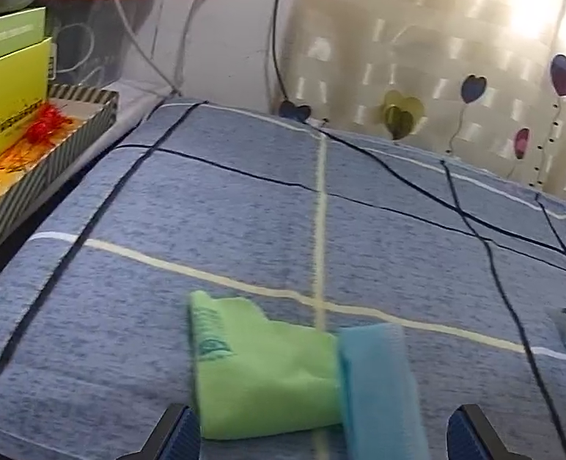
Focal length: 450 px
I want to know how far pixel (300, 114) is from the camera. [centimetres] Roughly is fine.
approximately 63 cm
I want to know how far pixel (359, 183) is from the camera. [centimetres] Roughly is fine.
approximately 47 cm
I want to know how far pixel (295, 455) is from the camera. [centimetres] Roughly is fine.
approximately 19 cm
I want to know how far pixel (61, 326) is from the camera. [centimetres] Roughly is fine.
approximately 21 cm
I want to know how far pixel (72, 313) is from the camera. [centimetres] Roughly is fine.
approximately 22 cm
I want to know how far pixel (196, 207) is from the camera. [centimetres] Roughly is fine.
approximately 34 cm
